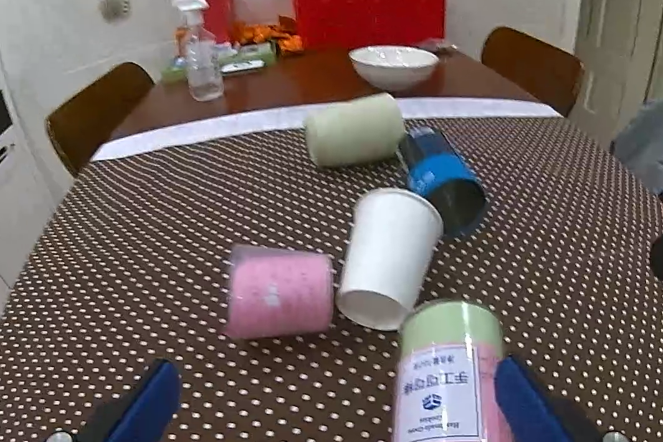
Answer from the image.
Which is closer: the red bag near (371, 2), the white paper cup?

white paper cup

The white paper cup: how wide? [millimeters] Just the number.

59

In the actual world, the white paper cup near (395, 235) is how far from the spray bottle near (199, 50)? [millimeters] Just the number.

610

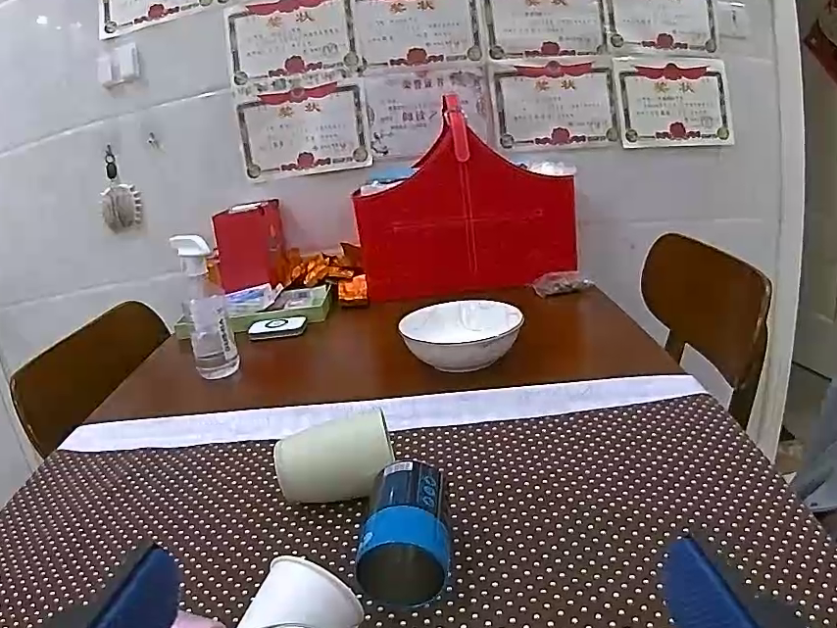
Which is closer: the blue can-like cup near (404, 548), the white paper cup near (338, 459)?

blue can-like cup

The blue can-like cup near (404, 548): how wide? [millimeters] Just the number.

62

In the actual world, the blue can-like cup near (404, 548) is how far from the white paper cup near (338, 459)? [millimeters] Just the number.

144

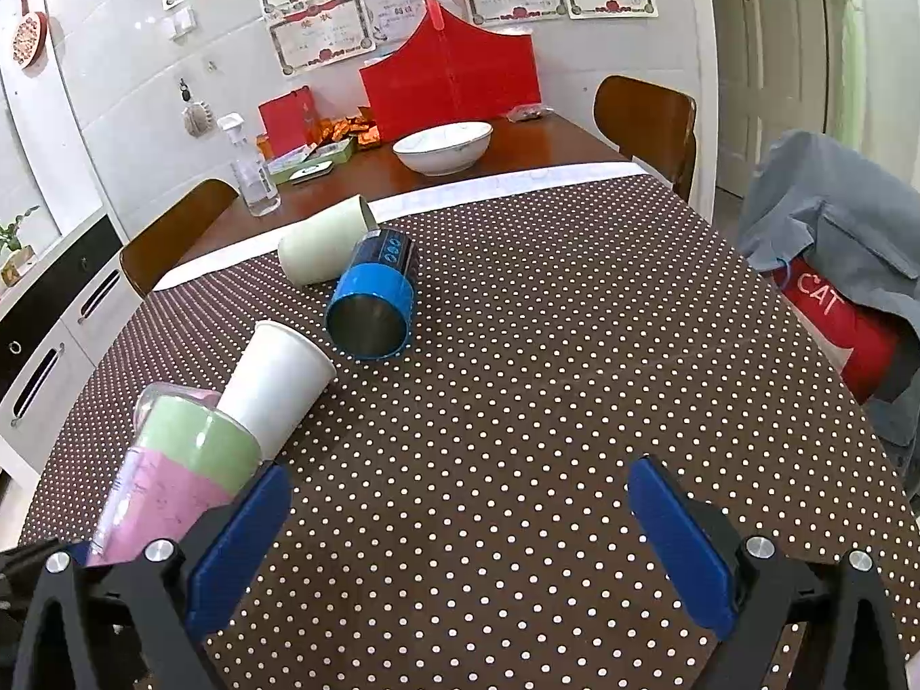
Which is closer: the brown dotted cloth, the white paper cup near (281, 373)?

brown dotted cloth

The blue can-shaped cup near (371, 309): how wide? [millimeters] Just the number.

61

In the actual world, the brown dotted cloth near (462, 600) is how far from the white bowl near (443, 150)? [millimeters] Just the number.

587

